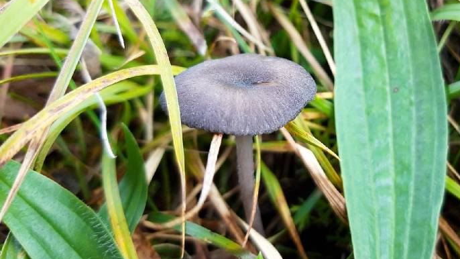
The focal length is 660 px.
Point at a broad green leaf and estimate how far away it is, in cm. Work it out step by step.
Location: (131, 183)
Edges: (129, 129), (129, 230)
Size in pixels = 230 - 129 = 101 px
Actual size ~ 2.0 cm
Distance from the camera = focal length * actual size / size in pixels = 660 * 2.0 / 101 = 13.1 cm
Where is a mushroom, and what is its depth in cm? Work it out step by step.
Location: (243, 105)
Edges: (247, 54), (254, 228)
Size in pixels = sqrt((254 - 247)**2 + (228 - 54)**2) = 174 px
Actual size ~ 3.1 cm
Distance from the camera = focal length * actual size / size in pixels = 660 * 3.1 / 174 = 11.8 cm
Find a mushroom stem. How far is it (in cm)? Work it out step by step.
Location: (247, 178)
Edges: (242, 136), (259, 233)
Size in pixels = sqrt((259 - 242)**2 + (233 - 136)**2) = 98 px
Actual size ~ 2.0 cm
Distance from the camera = focal length * actual size / size in pixels = 660 * 2.0 / 98 = 13.5 cm
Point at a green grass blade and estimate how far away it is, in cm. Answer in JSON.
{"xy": [119, 219], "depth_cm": 12.2}
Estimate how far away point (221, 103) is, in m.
0.113
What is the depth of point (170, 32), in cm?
16.2
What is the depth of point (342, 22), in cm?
11.6
